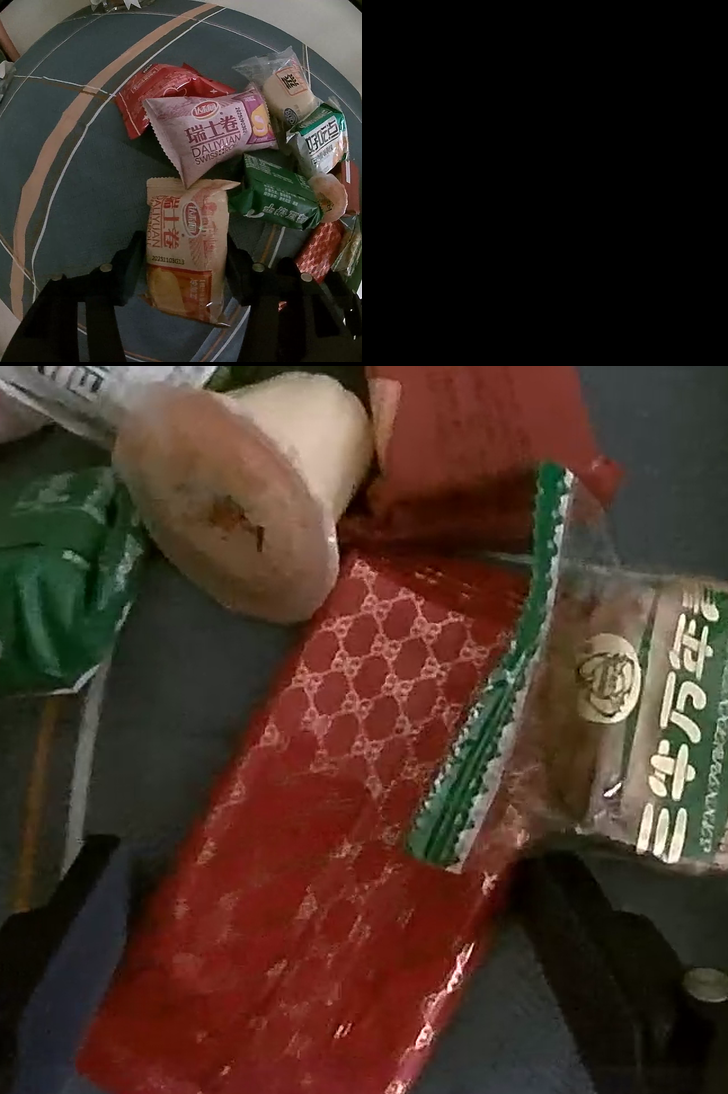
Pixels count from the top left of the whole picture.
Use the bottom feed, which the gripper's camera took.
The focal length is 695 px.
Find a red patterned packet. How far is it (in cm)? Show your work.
Position in the image: (344, 856)
Edge pixels: (220, 786), (492, 929)
Span in the image = √((492 - 220)² + (929 - 786)²) = 307 px
Physical span ≈ 4.4 cm
Depth = focal length × physical span / span in the image = 695 × 4.4 / 307 = 10.0 cm
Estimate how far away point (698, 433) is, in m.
0.113
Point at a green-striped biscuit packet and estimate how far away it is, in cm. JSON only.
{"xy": [681, 722], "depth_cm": 8.9}
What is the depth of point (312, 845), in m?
0.093
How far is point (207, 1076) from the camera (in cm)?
8.4
